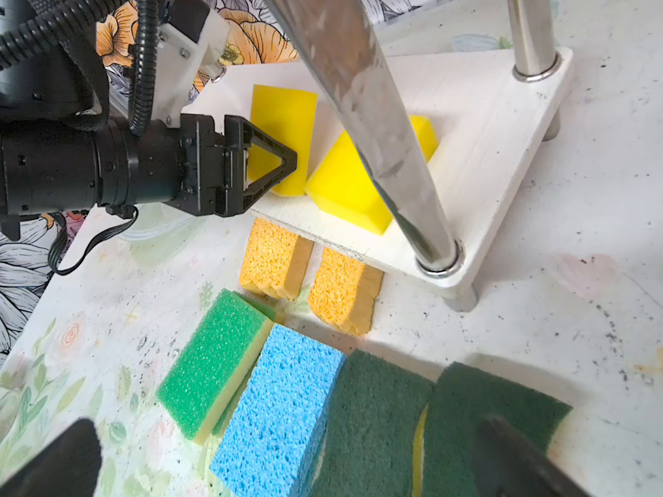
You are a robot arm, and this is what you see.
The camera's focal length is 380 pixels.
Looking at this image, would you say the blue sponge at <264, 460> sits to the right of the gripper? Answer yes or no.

no

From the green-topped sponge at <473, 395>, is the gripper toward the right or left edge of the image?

left

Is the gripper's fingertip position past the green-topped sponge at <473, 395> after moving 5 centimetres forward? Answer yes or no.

no

